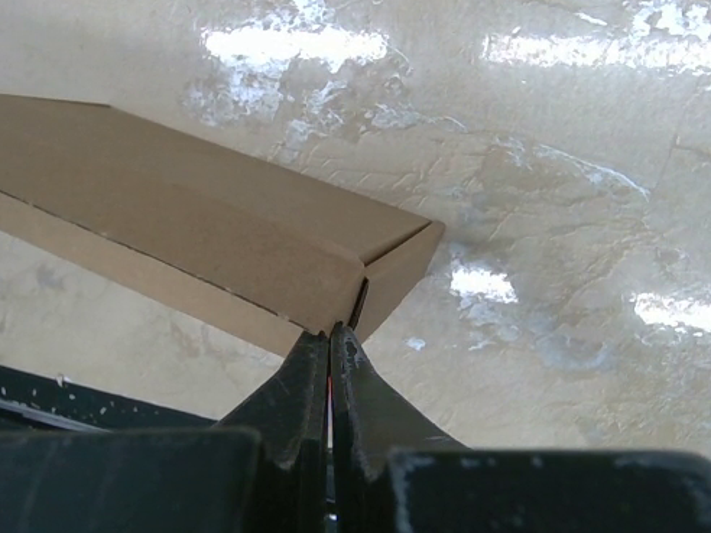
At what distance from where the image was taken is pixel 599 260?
0.257 m

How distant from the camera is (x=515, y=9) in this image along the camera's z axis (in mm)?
245

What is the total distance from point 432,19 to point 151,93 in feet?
0.512

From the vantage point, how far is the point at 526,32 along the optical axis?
246 millimetres

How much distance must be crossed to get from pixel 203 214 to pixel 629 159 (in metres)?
0.180

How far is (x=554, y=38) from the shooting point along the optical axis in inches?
9.58

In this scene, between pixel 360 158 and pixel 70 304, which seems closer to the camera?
pixel 360 158

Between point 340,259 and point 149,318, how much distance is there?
0.210 m

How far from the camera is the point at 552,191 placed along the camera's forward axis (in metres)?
0.257

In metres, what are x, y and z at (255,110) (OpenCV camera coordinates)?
(-0.052, -0.080, 0.290)

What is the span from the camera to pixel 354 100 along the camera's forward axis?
0.274 meters

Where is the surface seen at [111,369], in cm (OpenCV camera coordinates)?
(-15.6, 6.6, 35.7)

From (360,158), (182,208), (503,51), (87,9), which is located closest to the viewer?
(182,208)

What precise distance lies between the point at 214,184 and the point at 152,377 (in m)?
0.181

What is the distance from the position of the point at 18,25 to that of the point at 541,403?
35.8 centimetres

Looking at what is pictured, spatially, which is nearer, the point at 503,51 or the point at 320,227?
the point at 320,227

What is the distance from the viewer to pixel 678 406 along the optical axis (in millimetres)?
260

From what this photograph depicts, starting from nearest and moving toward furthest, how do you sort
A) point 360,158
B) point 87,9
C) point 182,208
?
point 182,208
point 360,158
point 87,9

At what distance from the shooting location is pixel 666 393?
0.260 m

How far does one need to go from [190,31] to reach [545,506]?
0.309 m

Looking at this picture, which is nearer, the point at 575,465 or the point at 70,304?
the point at 575,465

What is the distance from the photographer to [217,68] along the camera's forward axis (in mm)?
292

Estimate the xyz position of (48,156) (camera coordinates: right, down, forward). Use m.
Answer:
(-0.106, -0.038, 0.191)
